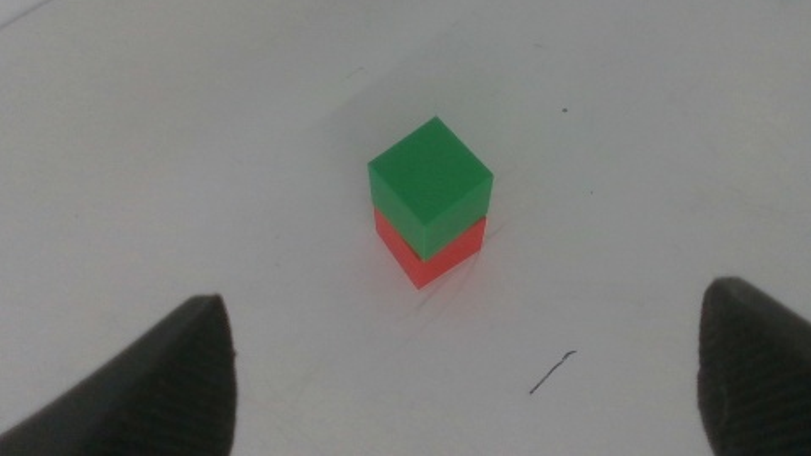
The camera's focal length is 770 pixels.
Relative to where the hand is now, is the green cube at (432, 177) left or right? Left.
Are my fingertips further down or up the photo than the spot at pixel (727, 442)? Up.
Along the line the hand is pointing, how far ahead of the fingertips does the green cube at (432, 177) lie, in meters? Approximately 0.283 meters.
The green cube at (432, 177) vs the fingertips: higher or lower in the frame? Higher.
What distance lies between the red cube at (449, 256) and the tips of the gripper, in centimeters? Approximately 35.7 centimeters.
